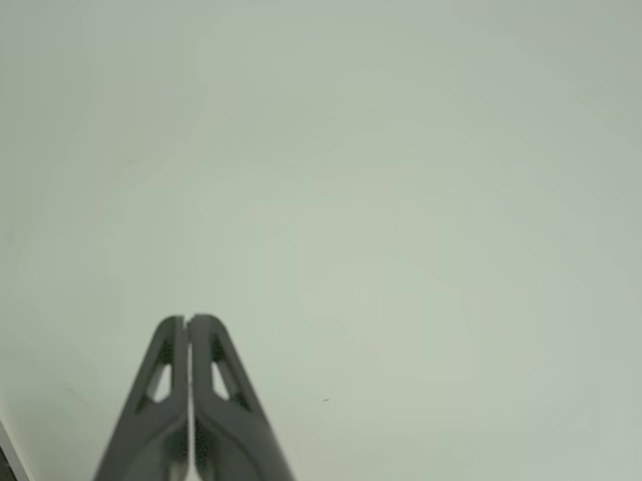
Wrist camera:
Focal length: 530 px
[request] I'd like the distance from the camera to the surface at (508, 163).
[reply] 68.6 cm from the camera.
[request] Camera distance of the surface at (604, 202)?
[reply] The camera is 72.6 cm from the surface at (604, 202).
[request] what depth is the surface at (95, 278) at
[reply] That's 66.3 cm.
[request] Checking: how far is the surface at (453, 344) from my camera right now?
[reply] Maybe 79.1 cm.
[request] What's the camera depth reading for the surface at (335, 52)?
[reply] The depth is 59.9 cm.
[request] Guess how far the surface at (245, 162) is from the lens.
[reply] Depth: 63.3 cm.
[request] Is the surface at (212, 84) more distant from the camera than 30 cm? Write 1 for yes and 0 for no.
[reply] 1
